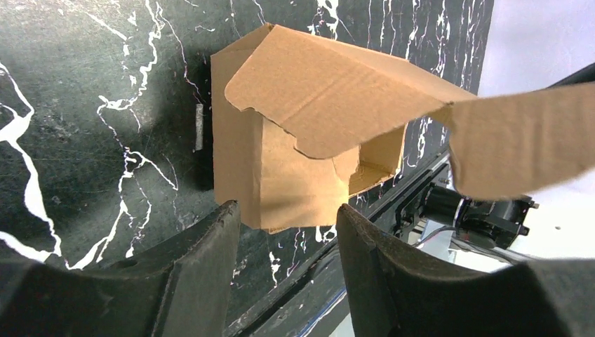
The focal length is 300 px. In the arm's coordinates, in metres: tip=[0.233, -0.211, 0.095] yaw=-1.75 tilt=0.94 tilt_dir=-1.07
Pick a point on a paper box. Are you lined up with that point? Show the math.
Paper box: at (318, 98)
Where the gripper would land if lowered straight down: (271, 200)
Gap right in the picture: about -0.011 m (measured parallel to the ground, though from here the point appears right of the landing spot)
Gap up in the picture: about 0.056 m
Picture right, in the arm's axes = (cos(yaw), sin(yaw)) = (cos(-1.75), sin(-1.75)) = (-0.178, -0.984)
Picture up, in the arm's axes = (-sin(yaw), cos(yaw)) = (0.984, -0.178)
Move = gap right * picture right + gap up * picture up = -0.011 * (-0.178, -0.984) + 0.056 * (0.984, -0.178) = (0.057, 0.001) m
New position = tip + move = (0.233, -0.211) + (0.057, 0.001) = (0.290, -0.210) m
Length of the move = sqrt(0.057^2 + 0.001^2) = 0.057 m
Lined up (within 0.02 m)? 0.057 >= 0.02, so no
